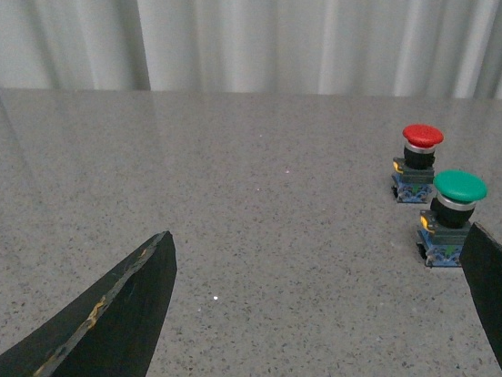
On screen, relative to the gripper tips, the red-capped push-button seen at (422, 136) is higher.
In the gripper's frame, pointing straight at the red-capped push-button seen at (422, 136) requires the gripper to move down.
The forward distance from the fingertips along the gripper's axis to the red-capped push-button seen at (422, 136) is 234 mm.
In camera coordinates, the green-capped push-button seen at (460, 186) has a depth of 271 mm.
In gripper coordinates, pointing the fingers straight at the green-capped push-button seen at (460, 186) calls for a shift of 126 mm to the right and 83 mm down.
